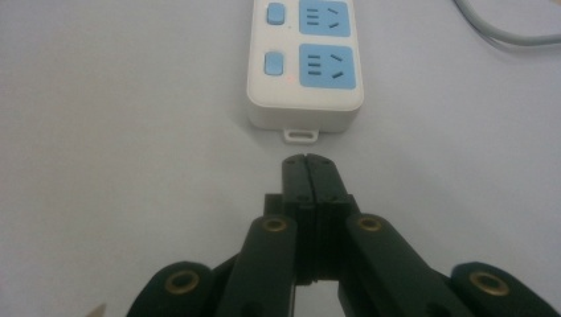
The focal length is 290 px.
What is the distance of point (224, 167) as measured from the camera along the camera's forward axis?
17.9 centimetres

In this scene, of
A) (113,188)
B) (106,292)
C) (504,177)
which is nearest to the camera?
(106,292)

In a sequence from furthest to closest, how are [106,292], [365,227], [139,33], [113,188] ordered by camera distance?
[139,33]
[113,188]
[106,292]
[365,227]

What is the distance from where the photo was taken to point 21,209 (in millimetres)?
161

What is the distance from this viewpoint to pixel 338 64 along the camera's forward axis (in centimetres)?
18.0

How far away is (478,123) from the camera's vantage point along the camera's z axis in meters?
0.206

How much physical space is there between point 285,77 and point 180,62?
0.086m

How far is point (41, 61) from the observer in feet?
0.664

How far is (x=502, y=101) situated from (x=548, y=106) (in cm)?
3.6

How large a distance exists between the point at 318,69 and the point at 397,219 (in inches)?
4.09

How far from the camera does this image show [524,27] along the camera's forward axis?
0.250 m

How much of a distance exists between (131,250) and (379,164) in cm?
15.6

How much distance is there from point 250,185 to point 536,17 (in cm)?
29.6

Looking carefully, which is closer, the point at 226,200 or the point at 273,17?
the point at 226,200

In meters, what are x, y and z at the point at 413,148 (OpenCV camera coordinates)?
(0.090, -0.007, 0.194)

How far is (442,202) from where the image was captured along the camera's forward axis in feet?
0.589

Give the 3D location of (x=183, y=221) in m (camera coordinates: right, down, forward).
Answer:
(-0.055, 0.036, 0.164)

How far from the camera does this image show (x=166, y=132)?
0.610 feet

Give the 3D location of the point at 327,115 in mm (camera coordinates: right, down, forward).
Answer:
(28, -26, 172)

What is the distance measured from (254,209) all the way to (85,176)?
0.103 metres

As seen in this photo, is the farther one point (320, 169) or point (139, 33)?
point (139, 33)

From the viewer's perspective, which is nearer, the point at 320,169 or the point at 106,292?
the point at 320,169

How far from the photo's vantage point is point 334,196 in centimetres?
8.4
